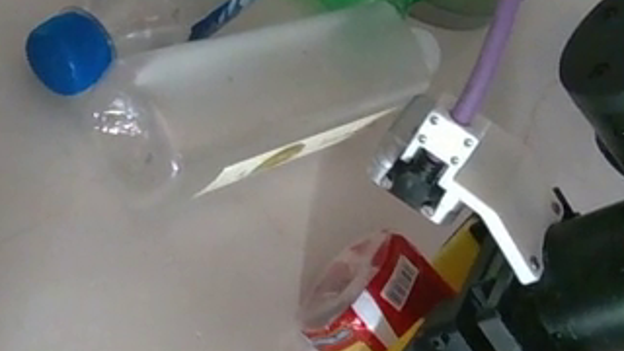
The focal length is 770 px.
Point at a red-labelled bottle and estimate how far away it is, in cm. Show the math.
Location: (357, 318)
Edge pixels: (312, 346), (420, 253)
Span in pixels = √((420 - 312)² + (346 - 253)²) = 143 px
Actual span ≈ 6.7 cm
Distance from the camera = focal length × actual span / span in pixels = 770 × 6.7 / 143 = 36.1 cm
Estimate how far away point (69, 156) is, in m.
0.33
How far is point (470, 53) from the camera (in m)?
0.52
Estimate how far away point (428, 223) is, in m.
0.44
